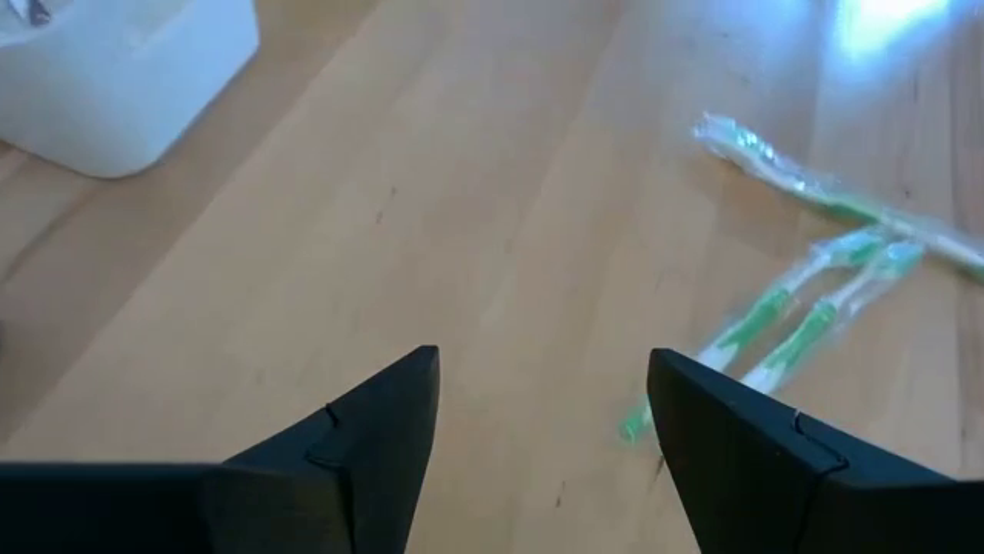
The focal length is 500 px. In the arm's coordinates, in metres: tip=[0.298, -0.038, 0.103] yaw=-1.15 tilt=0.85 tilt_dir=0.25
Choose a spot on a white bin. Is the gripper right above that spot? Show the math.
White bin: at (114, 74)
Going straight down, the gripper lands at: (474, 450)
Gap right in the image ≈ -0.153 m
Gap up in the image ≈ 0.130 m
Image right, in the arm's axes = (cos(yaw), sin(yaw)) = (cos(-1.15), sin(-1.15)) = (0.408, -0.913)
Image up, in the arm's axes = (-sin(yaw), cos(yaw)) = (0.913, 0.408)
Move = gap right × image right + gap up × image up = -0.153 × (0.408, -0.913) + 0.130 × (0.913, 0.408) = (0.056, 0.193) m
Target = tip + move = (0.298, -0.038) + (0.056, 0.193) = (0.354, 0.155) m
Distance to move = √(0.056² + 0.193²) = 0.201 m
Lined up (within 0.02 m)? 0.201 ≥ 0.02, so no
